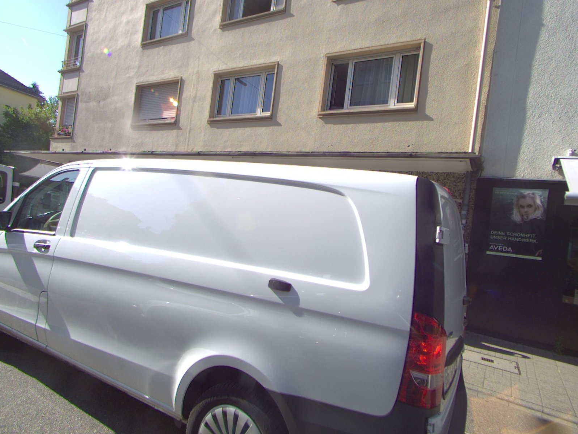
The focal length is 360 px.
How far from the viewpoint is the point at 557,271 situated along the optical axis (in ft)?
19.7

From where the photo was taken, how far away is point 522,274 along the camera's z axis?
20.7 ft

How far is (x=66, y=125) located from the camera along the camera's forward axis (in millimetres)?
15322

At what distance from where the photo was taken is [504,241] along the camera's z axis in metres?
6.50

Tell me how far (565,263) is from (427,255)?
6.04 meters

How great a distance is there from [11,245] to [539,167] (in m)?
7.68

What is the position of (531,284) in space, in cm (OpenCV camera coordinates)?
(423, 114, 622)

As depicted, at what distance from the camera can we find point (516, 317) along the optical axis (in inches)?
247

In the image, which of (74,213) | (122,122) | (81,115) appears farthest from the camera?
(81,115)

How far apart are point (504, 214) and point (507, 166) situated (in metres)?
0.85

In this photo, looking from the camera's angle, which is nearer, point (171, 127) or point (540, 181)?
point (540, 181)

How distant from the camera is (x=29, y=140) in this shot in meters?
34.5

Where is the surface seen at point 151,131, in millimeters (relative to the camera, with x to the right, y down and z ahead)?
(-4580, -2716, 11940)

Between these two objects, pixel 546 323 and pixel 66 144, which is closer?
pixel 546 323

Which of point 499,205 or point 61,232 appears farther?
point 499,205

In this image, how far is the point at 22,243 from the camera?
3.06 meters

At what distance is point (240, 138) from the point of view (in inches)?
392

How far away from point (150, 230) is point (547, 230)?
6.58 metres

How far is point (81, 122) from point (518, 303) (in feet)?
51.0

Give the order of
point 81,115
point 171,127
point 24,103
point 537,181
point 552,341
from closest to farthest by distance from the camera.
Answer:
point 552,341 → point 537,181 → point 171,127 → point 81,115 → point 24,103

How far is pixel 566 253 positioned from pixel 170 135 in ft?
34.5

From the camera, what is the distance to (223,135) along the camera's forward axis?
1031 centimetres

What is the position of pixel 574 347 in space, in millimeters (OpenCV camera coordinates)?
(4698, 2070, 5840)
